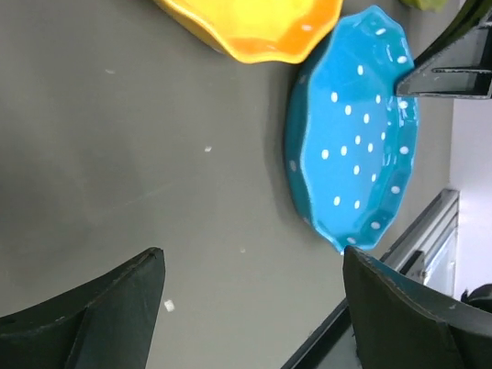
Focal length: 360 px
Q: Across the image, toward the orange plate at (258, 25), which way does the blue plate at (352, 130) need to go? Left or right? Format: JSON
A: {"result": "left"}
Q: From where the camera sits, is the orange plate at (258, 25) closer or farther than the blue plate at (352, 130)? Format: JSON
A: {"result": "closer"}
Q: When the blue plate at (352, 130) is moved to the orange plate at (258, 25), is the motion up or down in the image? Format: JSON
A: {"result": "up"}
